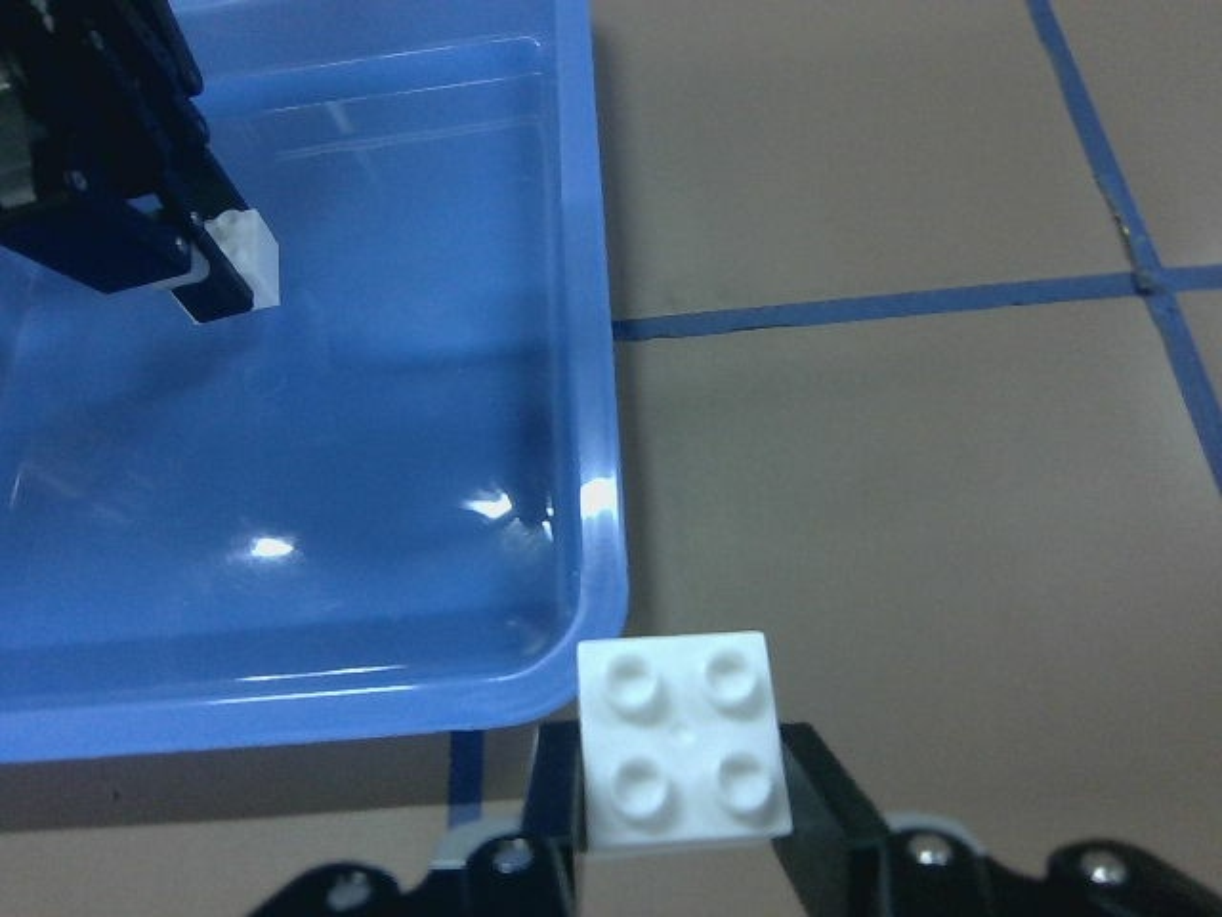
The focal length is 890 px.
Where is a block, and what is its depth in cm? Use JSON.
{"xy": [680, 740], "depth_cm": 14.5}
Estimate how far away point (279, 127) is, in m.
0.39
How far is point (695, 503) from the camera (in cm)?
29.1
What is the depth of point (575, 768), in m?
0.14
